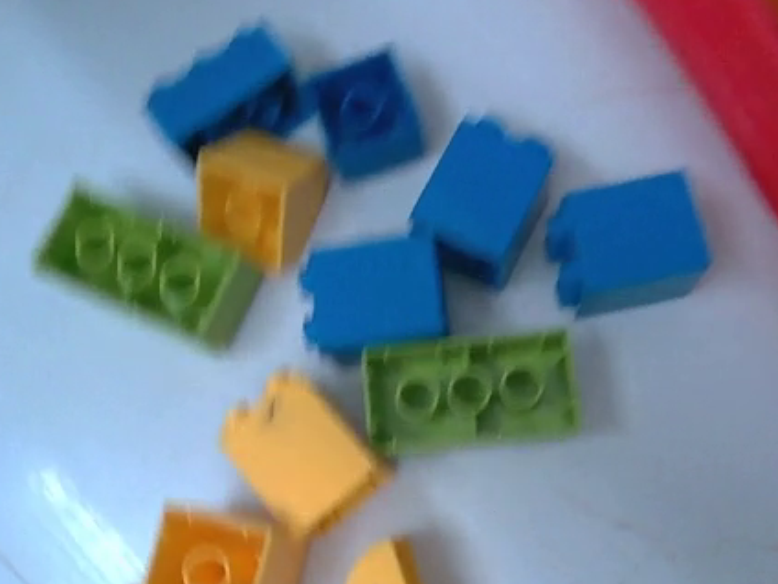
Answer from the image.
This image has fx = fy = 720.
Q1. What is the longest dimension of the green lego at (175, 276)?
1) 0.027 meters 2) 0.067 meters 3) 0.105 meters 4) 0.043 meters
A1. 2) 0.067 meters

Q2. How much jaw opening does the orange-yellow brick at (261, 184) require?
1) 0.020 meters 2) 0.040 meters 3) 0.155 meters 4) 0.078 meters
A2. 2) 0.040 meters

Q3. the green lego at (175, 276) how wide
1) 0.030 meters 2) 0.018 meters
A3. 1) 0.030 meters

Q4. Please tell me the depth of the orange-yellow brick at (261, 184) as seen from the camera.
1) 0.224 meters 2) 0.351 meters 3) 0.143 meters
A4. 1) 0.224 meters

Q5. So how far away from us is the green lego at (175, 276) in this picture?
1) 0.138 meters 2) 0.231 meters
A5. 2) 0.231 meters

